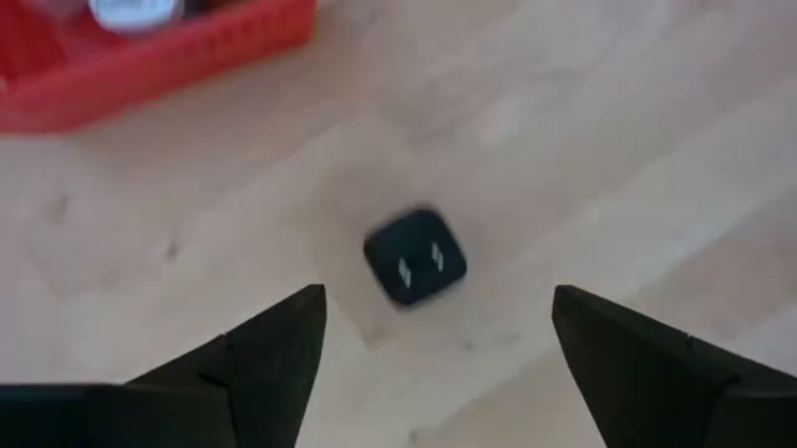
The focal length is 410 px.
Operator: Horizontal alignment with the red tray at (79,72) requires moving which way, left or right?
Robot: left
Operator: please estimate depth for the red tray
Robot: 12.4 cm
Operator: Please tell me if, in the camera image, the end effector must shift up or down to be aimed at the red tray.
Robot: up
